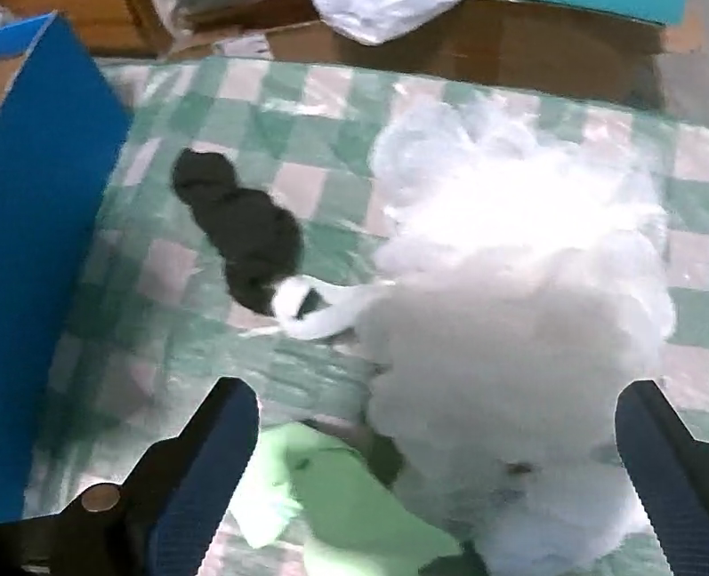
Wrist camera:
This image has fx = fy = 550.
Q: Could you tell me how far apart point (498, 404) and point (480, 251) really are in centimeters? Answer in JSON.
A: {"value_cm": 5.4}
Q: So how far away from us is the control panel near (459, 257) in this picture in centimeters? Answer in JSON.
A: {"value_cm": null}
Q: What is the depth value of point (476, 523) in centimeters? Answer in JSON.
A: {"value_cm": 21.2}
